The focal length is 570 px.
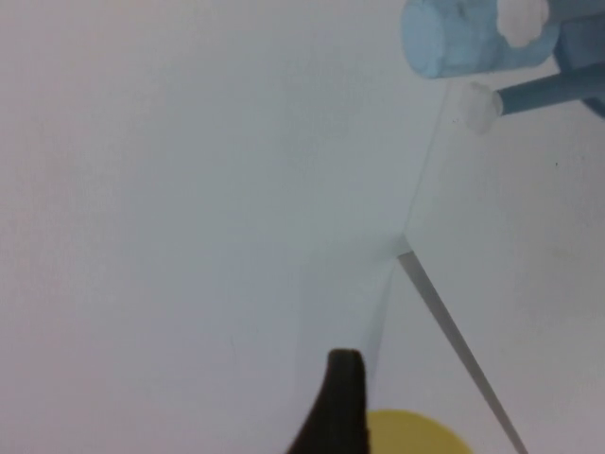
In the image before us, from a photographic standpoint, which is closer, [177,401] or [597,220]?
[597,220]

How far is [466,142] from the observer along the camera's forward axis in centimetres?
59.5

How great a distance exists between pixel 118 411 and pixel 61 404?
71mm

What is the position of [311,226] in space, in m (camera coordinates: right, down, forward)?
(0.019, -0.008, 0.658)

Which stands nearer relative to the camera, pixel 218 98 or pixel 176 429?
pixel 218 98

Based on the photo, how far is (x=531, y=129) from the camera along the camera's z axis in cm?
50.2

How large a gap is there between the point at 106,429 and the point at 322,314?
0.307 m

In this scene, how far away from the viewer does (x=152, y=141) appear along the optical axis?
0.522 m

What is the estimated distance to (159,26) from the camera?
0.470 meters

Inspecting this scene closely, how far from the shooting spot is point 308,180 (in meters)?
0.619

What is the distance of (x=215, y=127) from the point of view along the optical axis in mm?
539

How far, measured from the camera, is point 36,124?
48.2 centimetres

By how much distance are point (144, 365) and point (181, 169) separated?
265 millimetres

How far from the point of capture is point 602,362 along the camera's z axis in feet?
1.626

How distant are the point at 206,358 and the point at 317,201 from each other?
247 mm

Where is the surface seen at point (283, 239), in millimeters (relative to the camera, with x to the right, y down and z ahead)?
(-13, 7, 653)

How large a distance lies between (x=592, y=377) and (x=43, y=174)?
1.693 feet

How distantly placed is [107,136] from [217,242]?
0.559 ft

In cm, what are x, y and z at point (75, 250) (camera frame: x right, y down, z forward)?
(-21.3, 1.6, 55.8)

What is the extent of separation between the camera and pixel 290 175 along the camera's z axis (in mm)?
606

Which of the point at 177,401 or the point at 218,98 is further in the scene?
the point at 177,401
